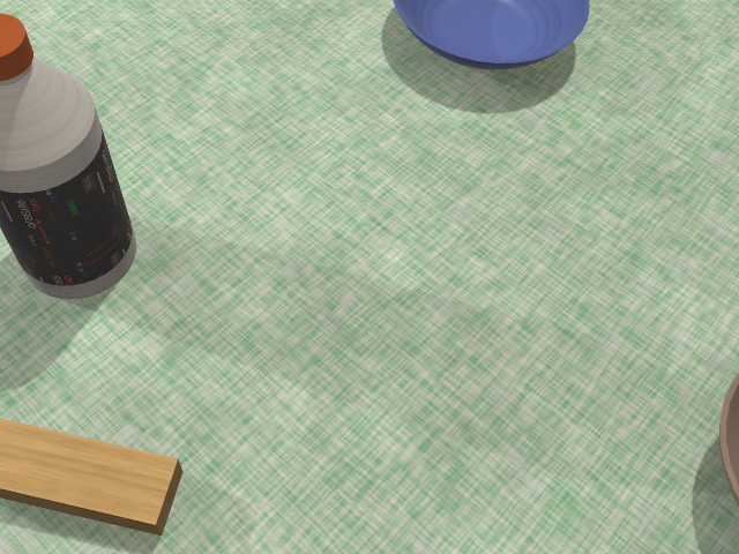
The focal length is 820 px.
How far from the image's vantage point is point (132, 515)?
394mm

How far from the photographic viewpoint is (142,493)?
40.0cm

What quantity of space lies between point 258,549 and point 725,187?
379mm

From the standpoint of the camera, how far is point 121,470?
1.332ft

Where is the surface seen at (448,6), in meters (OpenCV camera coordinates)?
(0.060, -0.207, 0.633)

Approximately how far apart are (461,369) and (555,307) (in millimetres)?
73

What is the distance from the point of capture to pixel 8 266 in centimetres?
48.9

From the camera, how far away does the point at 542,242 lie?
1.712 ft

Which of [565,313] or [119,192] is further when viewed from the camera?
[565,313]

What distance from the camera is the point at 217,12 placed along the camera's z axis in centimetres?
62.2

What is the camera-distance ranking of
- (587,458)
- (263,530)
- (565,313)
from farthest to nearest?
(565,313)
(587,458)
(263,530)

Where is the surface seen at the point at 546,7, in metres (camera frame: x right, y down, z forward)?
(0.133, -0.203, 0.627)

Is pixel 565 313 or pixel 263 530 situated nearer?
pixel 263 530

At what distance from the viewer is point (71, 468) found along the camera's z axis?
1.329 ft

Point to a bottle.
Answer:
(40,162)

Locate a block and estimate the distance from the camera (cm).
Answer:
(77,476), 40.3 cm

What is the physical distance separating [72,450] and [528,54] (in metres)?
0.41

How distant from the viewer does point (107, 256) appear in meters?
0.46

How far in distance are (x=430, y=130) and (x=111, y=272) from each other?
23.5 centimetres
